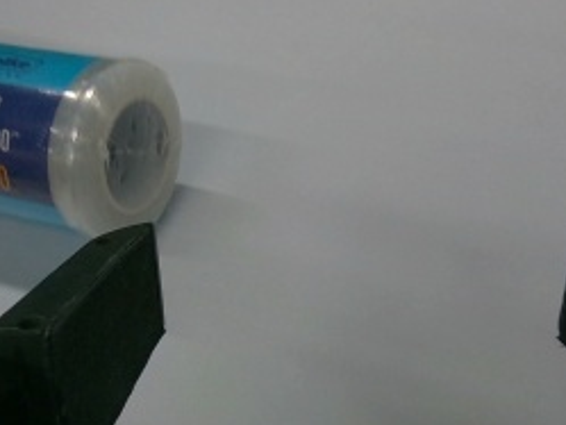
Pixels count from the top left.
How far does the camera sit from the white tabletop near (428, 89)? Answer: about 22.7 centimetres
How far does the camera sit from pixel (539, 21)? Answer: about 26.3 centimetres
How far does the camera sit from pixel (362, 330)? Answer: about 14.9 centimetres
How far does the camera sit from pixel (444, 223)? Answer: about 17.4 centimetres
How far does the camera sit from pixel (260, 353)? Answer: about 14.6 centimetres
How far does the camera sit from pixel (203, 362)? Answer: about 14.5 centimetres
